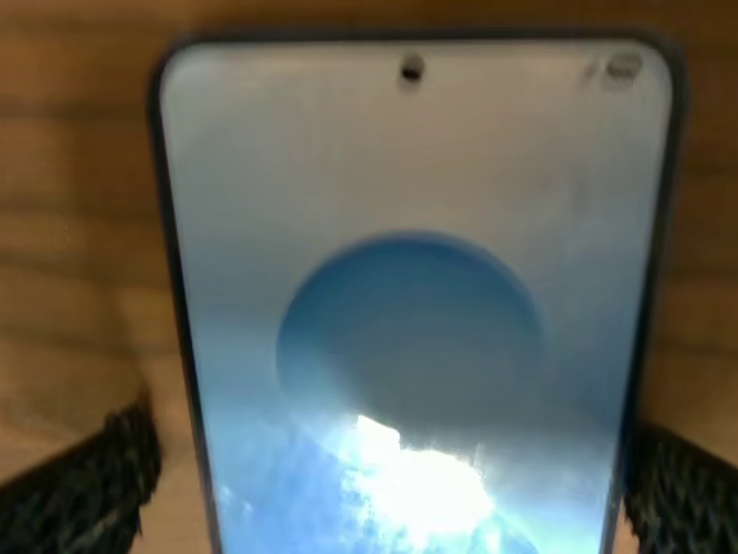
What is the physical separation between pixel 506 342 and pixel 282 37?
58mm

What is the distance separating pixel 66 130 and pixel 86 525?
0.064 metres

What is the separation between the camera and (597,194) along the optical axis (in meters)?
0.073

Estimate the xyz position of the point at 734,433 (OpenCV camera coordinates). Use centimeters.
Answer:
(7.0, 3.0, 9.1)

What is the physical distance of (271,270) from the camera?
0.078 metres

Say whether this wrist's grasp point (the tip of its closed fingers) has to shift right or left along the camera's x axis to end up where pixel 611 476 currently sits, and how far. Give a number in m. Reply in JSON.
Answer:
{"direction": "right", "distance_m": 0.040}

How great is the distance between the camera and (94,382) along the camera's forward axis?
0.095 metres

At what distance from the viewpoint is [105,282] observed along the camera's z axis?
8.9 centimetres

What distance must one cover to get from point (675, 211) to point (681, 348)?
1.00 inches

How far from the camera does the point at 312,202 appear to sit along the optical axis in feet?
0.244

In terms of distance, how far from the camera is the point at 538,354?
0.080 m

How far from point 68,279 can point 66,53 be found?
1.45 inches

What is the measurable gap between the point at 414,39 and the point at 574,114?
0.025 metres

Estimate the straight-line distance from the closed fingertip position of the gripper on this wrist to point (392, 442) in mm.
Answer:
11

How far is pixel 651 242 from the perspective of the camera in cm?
7.7

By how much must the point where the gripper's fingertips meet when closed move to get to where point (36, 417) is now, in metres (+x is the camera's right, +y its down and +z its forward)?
(-0.067, -0.007, 0.003)

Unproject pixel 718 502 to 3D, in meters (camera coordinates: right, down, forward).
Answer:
(0.050, 0.033, 0.069)

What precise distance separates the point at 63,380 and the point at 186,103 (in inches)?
2.32

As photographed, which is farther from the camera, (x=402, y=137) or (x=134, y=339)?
(x=134, y=339)

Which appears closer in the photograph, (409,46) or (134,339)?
(409,46)

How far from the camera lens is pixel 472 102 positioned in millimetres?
70

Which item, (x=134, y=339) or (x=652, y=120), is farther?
(x=134, y=339)

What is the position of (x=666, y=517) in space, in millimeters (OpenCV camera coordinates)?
(51, 41, 82)

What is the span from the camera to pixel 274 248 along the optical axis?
7.7 centimetres
